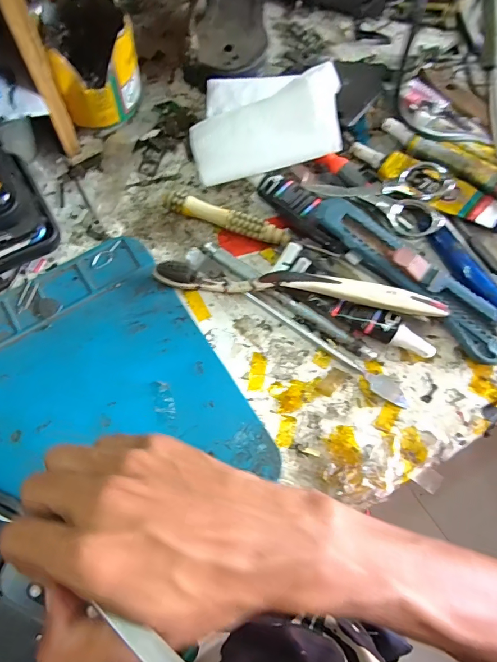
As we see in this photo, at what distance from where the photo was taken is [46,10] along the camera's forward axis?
28.8cm

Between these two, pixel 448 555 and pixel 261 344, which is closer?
pixel 448 555

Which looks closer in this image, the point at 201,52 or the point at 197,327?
the point at 197,327

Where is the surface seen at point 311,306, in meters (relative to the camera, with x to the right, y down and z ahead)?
(0.039, -0.014, 0.274)

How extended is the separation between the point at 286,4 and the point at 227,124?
0.169 meters

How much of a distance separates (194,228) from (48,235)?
0.326 feet

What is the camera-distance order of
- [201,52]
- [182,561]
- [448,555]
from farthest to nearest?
[201,52]
[448,555]
[182,561]

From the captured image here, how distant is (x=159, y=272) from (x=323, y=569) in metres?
0.195

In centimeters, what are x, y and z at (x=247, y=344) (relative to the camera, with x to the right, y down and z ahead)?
(-0.2, 1.0, 26.6)

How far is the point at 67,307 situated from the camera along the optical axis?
10.44 inches

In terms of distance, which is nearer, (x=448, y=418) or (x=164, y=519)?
(x=164, y=519)

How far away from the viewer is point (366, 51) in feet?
1.229

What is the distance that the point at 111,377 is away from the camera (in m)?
0.249

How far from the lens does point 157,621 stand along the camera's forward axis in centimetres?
14.0

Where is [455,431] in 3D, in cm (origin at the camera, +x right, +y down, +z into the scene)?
(12.2, 6.2, 25.7)

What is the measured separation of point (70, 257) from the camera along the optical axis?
11.12 inches

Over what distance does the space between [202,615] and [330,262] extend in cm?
22.0

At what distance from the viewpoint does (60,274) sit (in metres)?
0.275

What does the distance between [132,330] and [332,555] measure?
0.173 m

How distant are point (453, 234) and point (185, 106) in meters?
0.220

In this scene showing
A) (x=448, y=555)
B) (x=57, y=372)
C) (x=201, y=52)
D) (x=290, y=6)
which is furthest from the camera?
(x=290, y=6)

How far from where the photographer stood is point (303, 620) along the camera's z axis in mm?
409

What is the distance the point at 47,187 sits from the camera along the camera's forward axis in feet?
0.992
